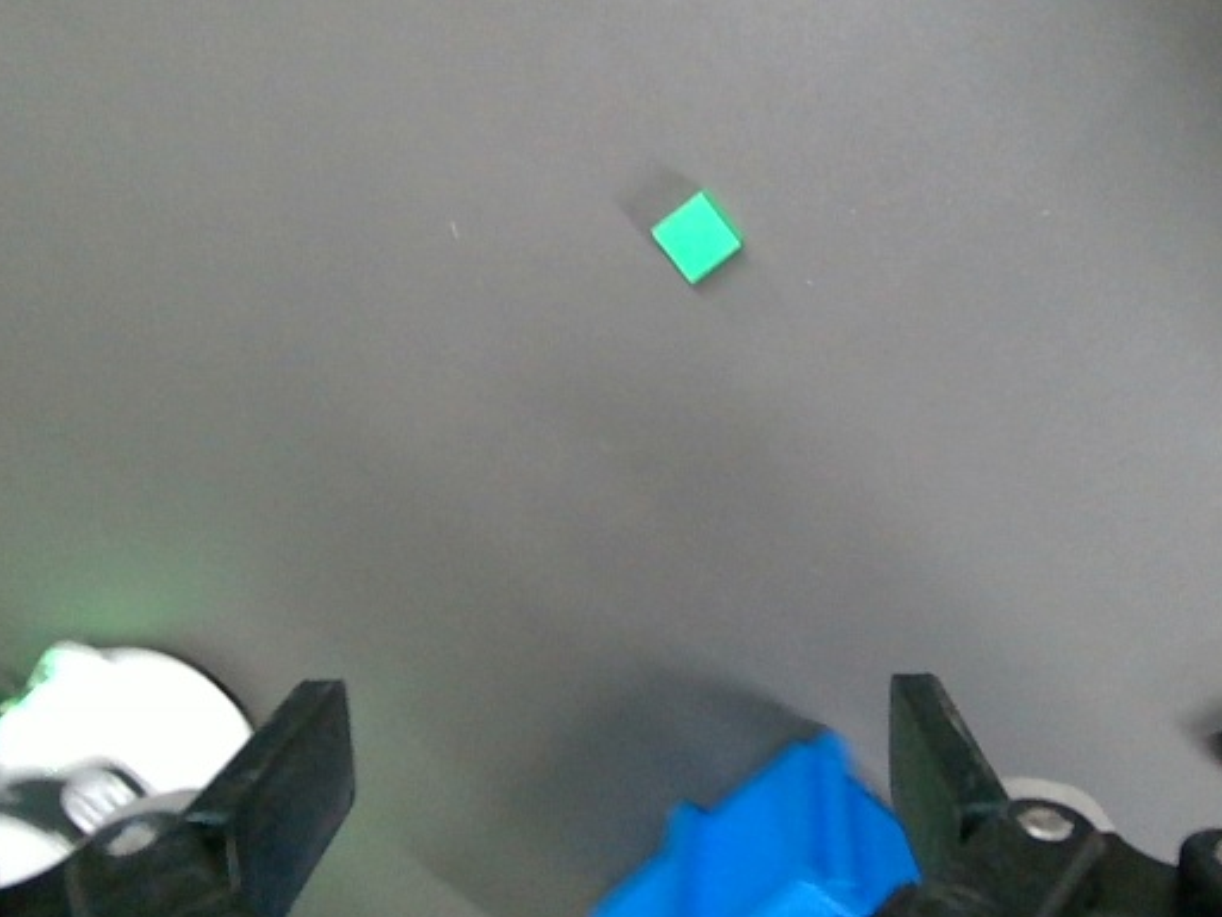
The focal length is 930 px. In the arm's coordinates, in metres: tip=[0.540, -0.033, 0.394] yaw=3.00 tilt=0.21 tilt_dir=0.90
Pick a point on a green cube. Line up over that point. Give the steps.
Green cube: at (699, 236)
Where the gripper would land: (734, 317)
Offset right in the image ≈ -0.018 m
Offset up in the image ≈ 0.050 m
Image right, in the arm's axes = (cos(yaw), sin(yaw)) = (cos(3.00), sin(3.00)) = (-0.990, 0.141)
Image up, in the arm's axes = (-sin(yaw), cos(yaw)) = (-0.141, -0.990)
Move = offset right * image right + offset up * image up = -0.018 * (-0.990, 0.141) + 0.050 * (-0.141, -0.990) = (0.011, -0.052) m
Goal = tip + move = (0.540, -0.033) + (0.011, -0.052) = (0.551, -0.085) m
Length of the move = sqrt(0.011^2 + (-0.052)^2) = 0.053 m
Lined up before the move (within 0.02 m)? 0.053 >= 0.02, so no
